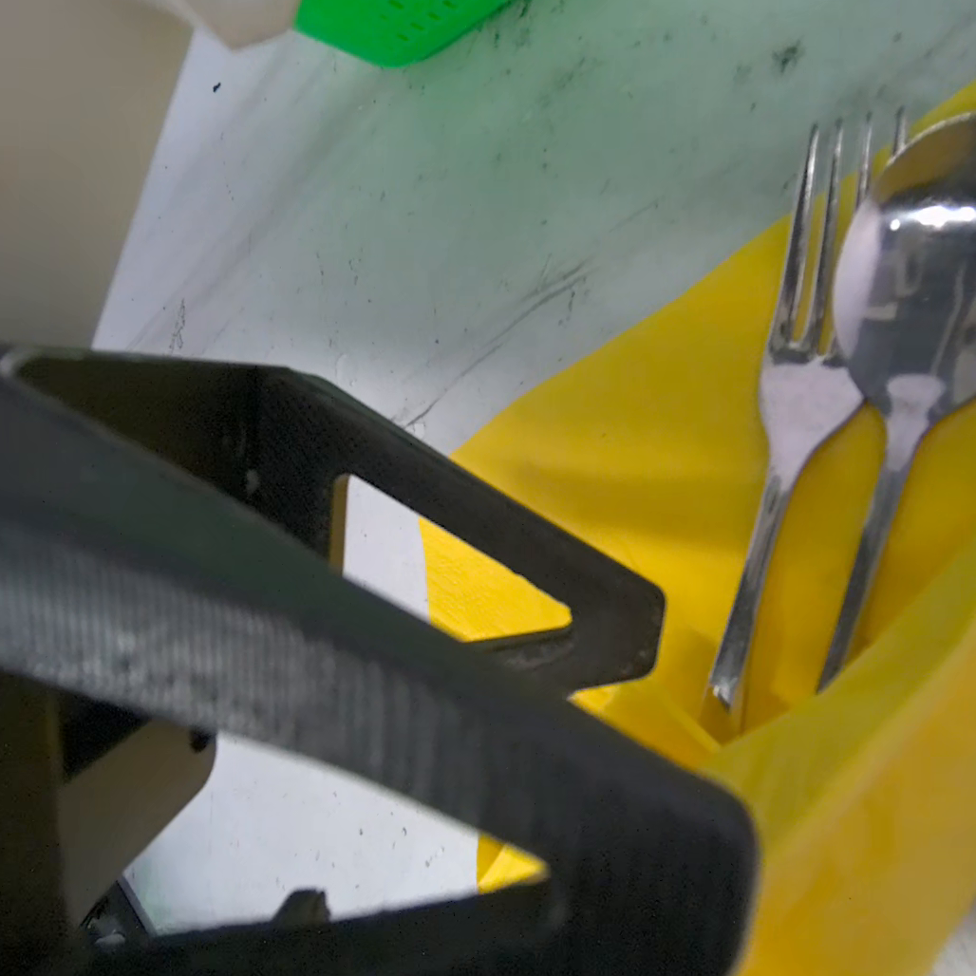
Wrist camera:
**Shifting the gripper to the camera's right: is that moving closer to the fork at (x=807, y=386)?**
yes

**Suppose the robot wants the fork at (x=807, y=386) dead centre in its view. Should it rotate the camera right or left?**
right

